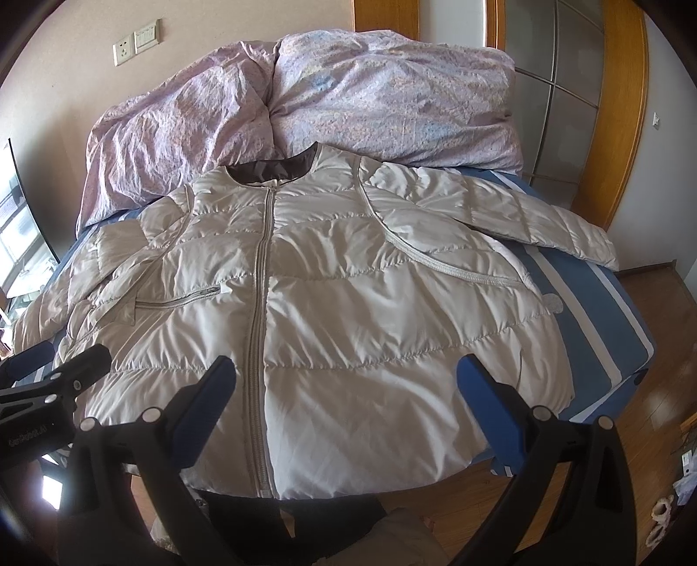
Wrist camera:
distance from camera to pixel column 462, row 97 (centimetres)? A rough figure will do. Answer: Around 43 centimetres
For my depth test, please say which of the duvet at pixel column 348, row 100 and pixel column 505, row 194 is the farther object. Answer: The duvet at pixel column 348, row 100
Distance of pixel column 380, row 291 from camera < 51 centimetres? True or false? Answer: True
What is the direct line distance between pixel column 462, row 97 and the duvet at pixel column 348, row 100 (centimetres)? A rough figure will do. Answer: Around 25 centimetres
